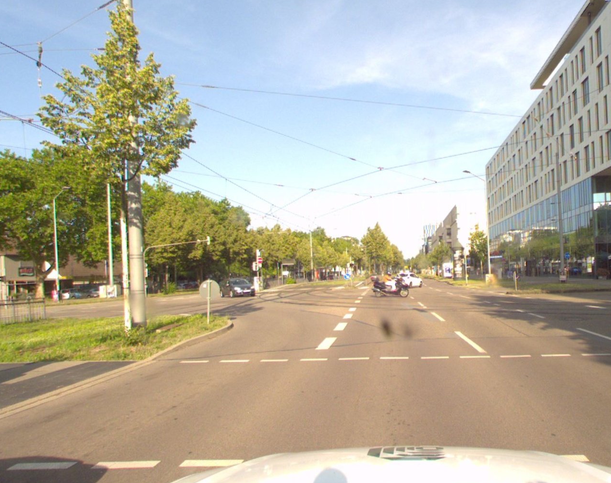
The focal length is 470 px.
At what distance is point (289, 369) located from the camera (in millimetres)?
7407

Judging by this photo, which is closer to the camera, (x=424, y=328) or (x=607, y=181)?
(x=424, y=328)

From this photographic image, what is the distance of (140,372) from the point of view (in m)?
7.89

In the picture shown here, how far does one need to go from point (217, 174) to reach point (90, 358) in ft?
52.8

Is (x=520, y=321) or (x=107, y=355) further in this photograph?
(x=520, y=321)

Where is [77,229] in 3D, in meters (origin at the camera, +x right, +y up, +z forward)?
(-22.63, 0.97, 54.02)

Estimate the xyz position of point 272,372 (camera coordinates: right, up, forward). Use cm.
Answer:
(-45, -198, 725)

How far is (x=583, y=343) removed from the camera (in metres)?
8.10

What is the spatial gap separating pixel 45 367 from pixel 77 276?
7989cm

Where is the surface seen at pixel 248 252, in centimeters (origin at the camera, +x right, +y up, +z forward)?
(-894, -190, 8268)

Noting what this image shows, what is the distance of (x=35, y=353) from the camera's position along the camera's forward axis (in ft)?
34.0

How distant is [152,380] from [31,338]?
838 cm

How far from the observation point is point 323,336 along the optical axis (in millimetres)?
10992

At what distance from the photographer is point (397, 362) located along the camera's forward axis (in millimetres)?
7365

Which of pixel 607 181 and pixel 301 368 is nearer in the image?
pixel 301 368

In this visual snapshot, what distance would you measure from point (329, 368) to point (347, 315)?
870cm

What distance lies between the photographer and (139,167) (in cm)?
1107

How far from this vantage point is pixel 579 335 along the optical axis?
29.7ft

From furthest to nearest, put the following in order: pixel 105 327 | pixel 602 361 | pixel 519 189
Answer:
1. pixel 519 189
2. pixel 105 327
3. pixel 602 361

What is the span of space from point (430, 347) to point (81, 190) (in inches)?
1996

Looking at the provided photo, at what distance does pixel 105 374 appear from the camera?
7.97 metres

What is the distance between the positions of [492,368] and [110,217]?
176ft

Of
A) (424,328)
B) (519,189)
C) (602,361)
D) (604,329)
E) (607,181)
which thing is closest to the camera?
(602,361)
